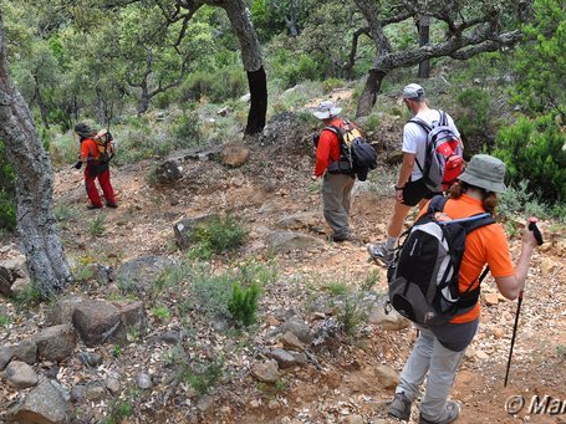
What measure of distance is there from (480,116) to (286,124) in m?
3.66

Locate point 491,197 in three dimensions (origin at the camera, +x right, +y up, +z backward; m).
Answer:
(1.22, 0.09, -3.26)

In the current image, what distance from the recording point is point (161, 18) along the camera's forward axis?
12.2 meters

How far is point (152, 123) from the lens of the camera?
1690 centimetres

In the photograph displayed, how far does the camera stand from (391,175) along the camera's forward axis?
8.90 m

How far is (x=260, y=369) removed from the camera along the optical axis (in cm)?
407

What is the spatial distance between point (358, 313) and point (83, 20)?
4247 millimetres

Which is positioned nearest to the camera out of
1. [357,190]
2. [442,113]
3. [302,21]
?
[442,113]

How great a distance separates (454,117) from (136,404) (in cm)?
853

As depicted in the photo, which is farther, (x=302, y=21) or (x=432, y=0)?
(x=302, y=21)

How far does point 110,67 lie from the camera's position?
21197 millimetres

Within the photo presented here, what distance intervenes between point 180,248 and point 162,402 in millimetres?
3525

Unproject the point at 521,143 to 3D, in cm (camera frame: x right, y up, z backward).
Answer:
(330, 95, -769)

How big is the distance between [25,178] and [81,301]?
3.91 ft

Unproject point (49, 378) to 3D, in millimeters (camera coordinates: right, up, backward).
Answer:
(-1610, -1145, -3889)

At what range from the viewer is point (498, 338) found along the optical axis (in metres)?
4.86

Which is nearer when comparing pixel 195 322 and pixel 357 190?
pixel 195 322

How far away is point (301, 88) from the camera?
18.5m

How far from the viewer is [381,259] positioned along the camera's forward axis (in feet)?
20.1

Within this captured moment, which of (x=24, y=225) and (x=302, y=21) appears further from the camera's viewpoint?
(x=302, y=21)

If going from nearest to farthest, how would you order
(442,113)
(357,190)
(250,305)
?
(250,305) → (442,113) → (357,190)

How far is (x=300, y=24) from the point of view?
31.4 m

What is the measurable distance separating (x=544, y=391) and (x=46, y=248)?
417 cm
